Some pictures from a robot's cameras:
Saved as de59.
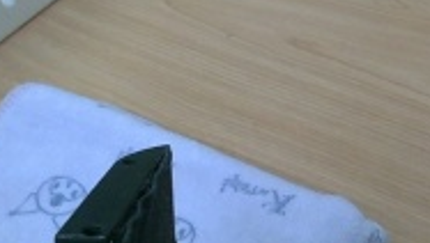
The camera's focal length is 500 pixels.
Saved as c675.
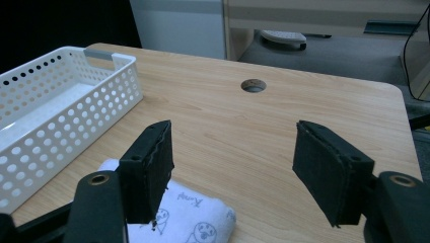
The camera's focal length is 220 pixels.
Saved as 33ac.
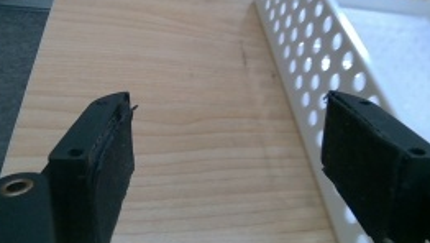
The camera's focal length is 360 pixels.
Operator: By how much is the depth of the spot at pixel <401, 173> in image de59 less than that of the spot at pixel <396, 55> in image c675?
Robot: 1.359 m
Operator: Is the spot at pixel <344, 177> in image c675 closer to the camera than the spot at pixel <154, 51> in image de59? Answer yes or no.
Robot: yes
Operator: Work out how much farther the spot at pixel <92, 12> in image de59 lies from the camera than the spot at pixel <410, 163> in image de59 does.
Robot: 0.115 m
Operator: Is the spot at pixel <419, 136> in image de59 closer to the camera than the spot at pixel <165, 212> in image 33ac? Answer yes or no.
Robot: no
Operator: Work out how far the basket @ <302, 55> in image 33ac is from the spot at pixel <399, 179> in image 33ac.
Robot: 0.163 m
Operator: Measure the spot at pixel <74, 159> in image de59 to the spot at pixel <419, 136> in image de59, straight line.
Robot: 0.152 m
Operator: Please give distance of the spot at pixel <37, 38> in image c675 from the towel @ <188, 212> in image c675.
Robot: 1.217 m
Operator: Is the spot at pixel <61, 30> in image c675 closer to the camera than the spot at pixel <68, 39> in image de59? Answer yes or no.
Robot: no
